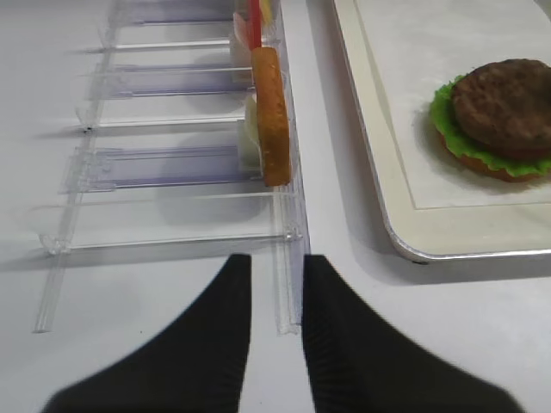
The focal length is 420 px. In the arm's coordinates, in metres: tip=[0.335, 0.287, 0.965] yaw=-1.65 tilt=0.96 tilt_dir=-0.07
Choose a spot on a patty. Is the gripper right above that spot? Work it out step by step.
Patty: pixel (502, 101)
Where the gripper would land: (281, 384)
Offset right in the image ≈ 0.169 m
Offset up in the image ≈ 0.184 m
Image right, in the arm's axes = (cos(yaw), sin(yaw)) = (cos(-1.65), sin(-1.65)) = (-0.079, -0.997)
Image up, in the arm's axes = (-sin(yaw), cos(yaw)) = (0.997, -0.079)
Move = offset right · image right + offset up · image up = 0.169 · (-0.079, -0.997) + 0.184 · (0.997, -0.079) = (0.170, -0.183) m
New position = tip + move = (0.335, 0.287) + (0.170, -0.183) = (0.505, 0.104) m
Distance to move = √(0.170² + (-0.183)²) = 0.250 m
Lined up (within 0.02 m)? 0.250 ≥ 0.02, so no
